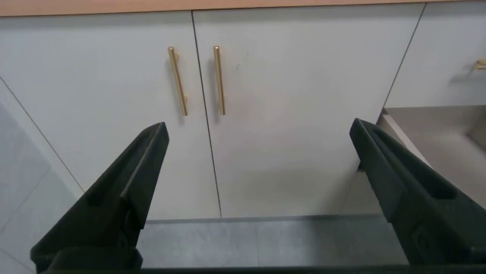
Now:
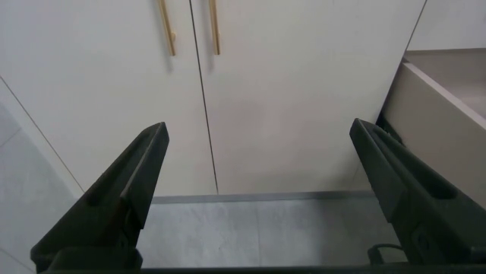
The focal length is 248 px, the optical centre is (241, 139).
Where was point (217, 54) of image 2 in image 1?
[223, 114]
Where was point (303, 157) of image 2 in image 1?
[297, 188]
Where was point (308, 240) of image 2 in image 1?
[302, 259]
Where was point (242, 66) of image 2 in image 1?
[244, 119]
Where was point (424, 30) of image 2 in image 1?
[399, 91]
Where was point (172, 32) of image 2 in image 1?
[185, 95]
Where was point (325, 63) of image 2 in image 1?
[315, 116]
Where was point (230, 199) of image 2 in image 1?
[232, 218]
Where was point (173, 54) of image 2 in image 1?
[185, 114]
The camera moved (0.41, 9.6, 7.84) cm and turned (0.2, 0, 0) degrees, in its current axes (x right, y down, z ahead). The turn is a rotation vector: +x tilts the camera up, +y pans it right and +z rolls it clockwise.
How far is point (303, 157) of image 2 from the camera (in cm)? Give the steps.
In image 1: (297, 188)
Lens distortion: small
Without the rotation = (297, 188) rotated by (-0.2, 0, 0) degrees = (297, 189)
Parallax in y = 189 - 157 = 32 px
Pixels from centre = 189 - 139 = 50 px
Depth = (focal length * move down - pixels from centre * move ahead) / parallax = (248 * 9.6 - 50 * 7.84) / 32 = (2380.8 - 392) / 32 = 1988.8 / 32 = 62.1 cm
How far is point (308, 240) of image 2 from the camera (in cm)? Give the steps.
In image 1: (302, 259)
Lens distortion: small
Without the rotation = (302, 259) rotated by (-0.2, 0, 0) degrees = (302, 260)
Parallax in y = 260 - 240 = 20 px
Pixels from centre = 260 - 139 = 121 px
Depth = (focal length * move down - pixels from centre * move ahead) / parallax = (248 * 9.6 - 121 * 7.84) / 20 = (2380.8 - 948.64) / 20 = 1432.16 / 20 = 71.6 cm
